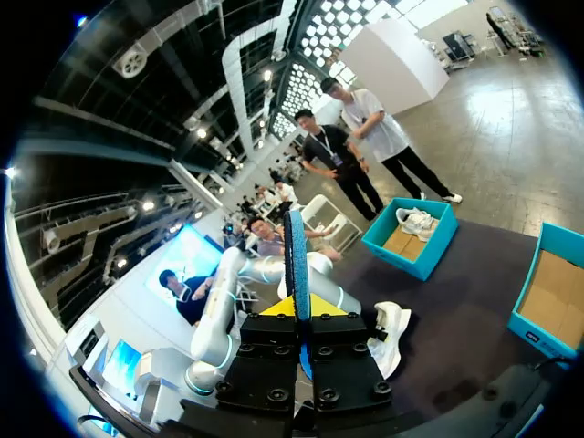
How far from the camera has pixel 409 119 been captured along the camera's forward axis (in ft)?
13.13

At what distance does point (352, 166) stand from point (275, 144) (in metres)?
5.17

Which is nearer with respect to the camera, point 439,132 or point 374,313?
point 374,313

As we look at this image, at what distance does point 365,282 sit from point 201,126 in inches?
221.10

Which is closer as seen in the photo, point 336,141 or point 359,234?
point 336,141

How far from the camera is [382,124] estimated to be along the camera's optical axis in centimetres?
144.3

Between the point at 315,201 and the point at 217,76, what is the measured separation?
4073 mm

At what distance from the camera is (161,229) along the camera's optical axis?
5.04 m

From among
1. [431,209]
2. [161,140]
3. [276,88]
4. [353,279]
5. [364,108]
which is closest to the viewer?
[431,209]

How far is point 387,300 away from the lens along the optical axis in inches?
28.41

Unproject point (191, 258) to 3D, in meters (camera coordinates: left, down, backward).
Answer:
(1.418, 0.429, -2.074)

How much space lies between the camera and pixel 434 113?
10.264 ft

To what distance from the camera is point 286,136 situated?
638.4 centimetres

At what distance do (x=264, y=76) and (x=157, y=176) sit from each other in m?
4.41

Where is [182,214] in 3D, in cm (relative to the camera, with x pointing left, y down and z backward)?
(425.1, -32.6, -568.3)

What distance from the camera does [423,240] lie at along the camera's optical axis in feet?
2.47

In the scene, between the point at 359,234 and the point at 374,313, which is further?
the point at 359,234

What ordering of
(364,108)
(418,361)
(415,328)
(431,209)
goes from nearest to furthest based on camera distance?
(418,361) < (415,328) < (431,209) < (364,108)

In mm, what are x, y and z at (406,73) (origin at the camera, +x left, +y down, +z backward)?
(-2788, -4137, -3480)

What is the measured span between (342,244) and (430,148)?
2.25 meters

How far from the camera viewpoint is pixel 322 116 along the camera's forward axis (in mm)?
6115

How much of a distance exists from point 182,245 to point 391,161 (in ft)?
8.44

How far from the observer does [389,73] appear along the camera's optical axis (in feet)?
12.52
